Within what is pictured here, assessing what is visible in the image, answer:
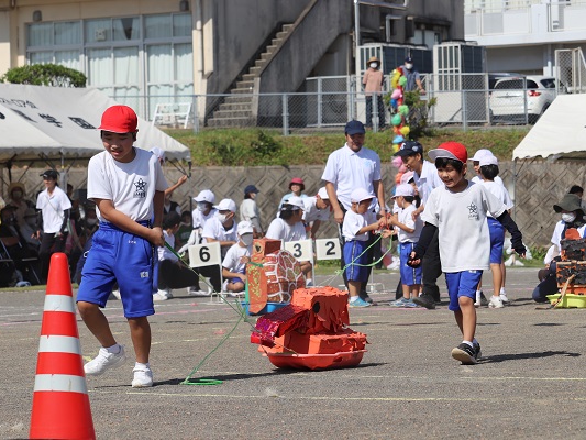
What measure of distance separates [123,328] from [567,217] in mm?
6291

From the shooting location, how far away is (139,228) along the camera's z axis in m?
9.69

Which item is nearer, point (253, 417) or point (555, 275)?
point (253, 417)

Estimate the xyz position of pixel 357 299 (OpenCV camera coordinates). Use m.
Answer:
(0.79, 0.97, 17.25)

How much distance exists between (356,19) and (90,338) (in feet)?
82.1

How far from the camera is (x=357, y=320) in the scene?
15261mm

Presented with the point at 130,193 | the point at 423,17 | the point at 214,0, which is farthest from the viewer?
the point at 423,17

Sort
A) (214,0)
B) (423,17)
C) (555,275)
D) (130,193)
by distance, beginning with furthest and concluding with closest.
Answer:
(423,17) > (214,0) > (555,275) > (130,193)

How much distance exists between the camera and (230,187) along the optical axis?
32.4 m

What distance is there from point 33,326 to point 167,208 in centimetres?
1056

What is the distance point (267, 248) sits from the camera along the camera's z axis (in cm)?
1653

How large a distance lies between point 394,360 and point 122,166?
2.79 meters

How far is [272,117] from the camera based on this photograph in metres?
35.9

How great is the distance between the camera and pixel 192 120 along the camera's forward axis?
35.9 metres

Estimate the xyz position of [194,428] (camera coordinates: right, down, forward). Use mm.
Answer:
(-547, 1151, 7861)

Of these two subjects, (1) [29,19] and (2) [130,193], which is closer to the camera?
(2) [130,193]

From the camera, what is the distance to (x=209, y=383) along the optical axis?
990cm

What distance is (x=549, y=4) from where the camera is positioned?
5724 cm

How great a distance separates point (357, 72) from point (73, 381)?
104 ft

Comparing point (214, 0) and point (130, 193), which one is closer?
point (130, 193)

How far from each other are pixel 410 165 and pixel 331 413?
31.7ft

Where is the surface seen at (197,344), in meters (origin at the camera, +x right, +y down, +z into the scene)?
(-0.87, 1.14, 12.98)

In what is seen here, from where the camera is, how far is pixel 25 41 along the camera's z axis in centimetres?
4118
